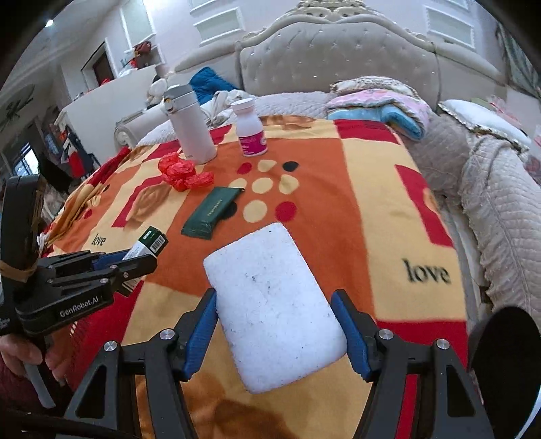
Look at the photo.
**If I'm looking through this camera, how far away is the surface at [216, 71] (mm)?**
1274 millimetres.

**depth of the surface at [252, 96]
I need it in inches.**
Roughly 49.3 inches.

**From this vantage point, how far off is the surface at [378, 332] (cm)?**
Somewhere near 7.2 centimetres.

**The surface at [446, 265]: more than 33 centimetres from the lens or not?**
no

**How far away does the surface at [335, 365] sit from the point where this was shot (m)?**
It's roughly 0.127 metres from the lens.

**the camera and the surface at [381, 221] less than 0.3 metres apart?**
yes

